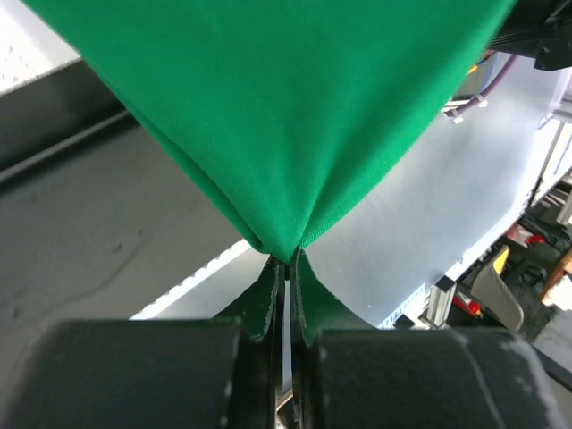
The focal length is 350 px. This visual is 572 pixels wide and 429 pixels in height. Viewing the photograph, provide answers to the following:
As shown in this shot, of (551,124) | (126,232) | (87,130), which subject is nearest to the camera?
(87,130)

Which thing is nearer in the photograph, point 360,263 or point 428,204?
point 360,263

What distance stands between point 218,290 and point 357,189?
0.177 metres

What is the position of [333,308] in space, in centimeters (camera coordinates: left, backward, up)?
(-1.1, -8.6, -2.3)

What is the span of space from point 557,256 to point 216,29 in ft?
11.851

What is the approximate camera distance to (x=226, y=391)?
0.032m

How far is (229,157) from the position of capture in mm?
130

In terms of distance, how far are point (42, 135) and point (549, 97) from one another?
2.146ft

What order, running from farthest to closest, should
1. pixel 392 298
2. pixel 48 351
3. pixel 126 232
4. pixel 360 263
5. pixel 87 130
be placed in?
1. pixel 392 298
2. pixel 360 263
3. pixel 126 232
4. pixel 87 130
5. pixel 48 351

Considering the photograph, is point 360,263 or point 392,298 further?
point 392,298

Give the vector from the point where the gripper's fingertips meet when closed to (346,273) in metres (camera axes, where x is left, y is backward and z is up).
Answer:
(-0.066, -0.258, -0.048)

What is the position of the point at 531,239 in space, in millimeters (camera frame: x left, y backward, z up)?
(-2202, -3177, -223)

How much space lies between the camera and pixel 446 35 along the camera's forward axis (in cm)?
13.6

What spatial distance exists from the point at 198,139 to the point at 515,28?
26.6 centimetres

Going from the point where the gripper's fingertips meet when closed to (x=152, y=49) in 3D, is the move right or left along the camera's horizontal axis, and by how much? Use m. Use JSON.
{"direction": "left", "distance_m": 0.049}

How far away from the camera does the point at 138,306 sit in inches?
9.32

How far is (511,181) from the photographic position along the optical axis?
632 mm

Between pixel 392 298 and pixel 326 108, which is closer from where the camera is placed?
pixel 326 108

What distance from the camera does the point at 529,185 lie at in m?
0.717

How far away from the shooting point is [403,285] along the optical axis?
54.8 centimetres

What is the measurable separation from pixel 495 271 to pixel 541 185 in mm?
2028

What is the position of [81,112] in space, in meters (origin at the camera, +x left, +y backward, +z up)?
(0.099, -0.165, 0.049)

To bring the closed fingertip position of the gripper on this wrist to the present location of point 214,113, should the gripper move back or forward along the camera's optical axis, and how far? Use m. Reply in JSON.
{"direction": "back", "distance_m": 0.018}

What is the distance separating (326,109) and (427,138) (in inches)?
10.71

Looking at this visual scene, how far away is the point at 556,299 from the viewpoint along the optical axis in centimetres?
257.1

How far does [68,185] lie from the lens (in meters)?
0.174

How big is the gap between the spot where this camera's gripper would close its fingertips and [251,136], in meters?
0.053
